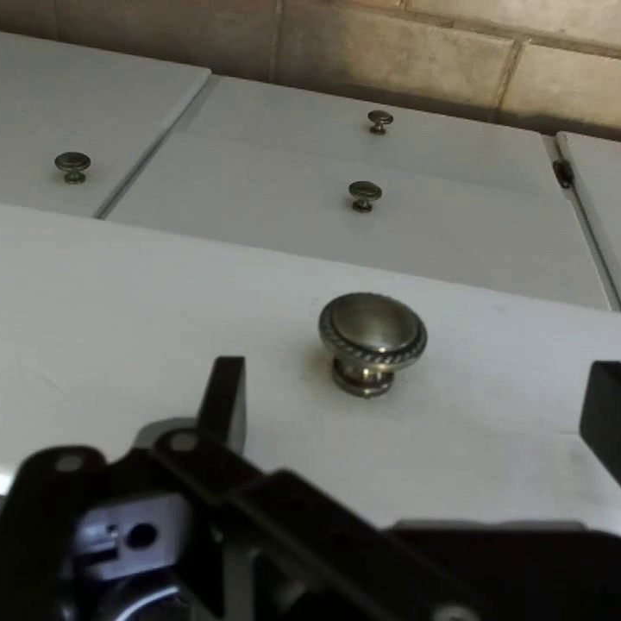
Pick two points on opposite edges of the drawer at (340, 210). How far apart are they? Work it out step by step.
Real size ~ 40.3 cm
Edges: (140, 176), (589, 253)
Size in the image = sqrt((589 - 140)**2 + (253 - 176)**2) = 456 px
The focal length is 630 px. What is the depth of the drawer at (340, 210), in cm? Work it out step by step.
Depth = focal length * real size / size in the image = 630 * 40.3 / 456 = 55.7 cm
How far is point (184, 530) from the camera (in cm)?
11.3
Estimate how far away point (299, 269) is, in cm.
22.9
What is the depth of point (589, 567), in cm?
8.8
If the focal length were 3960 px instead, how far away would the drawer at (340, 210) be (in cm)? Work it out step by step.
Depth = focal length * real size / size in the image = 3960 * 40.3 / 456 = 350.0 cm
